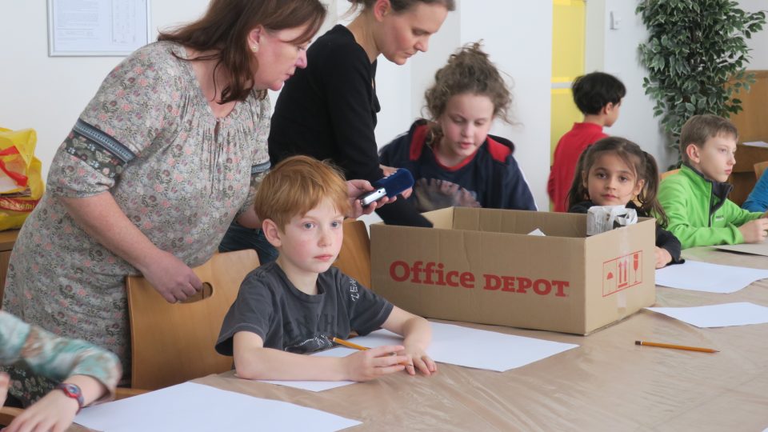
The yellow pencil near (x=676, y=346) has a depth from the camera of 254 cm.
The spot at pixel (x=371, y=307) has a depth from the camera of 263 cm.
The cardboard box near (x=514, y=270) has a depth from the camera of 269 cm.
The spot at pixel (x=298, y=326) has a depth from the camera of 253 cm.
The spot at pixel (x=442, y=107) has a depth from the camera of 334 cm.
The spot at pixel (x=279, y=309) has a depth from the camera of 250 cm.
